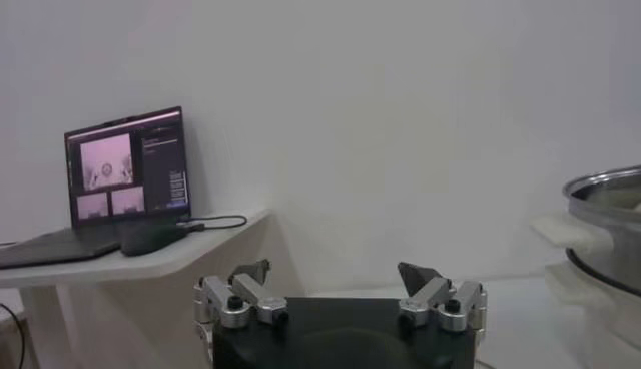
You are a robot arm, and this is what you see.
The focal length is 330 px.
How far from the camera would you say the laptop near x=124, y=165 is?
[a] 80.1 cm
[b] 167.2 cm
[a]
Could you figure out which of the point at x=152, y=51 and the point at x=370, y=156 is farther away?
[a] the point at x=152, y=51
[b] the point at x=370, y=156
[a]
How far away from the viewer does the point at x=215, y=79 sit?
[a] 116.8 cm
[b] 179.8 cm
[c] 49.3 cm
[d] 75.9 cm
[d]
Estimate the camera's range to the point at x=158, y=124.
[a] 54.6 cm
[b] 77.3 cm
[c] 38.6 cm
[b]
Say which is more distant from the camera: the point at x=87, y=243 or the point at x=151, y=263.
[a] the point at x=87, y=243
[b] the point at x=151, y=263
[a]
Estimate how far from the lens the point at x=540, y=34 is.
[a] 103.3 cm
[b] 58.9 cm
[b]
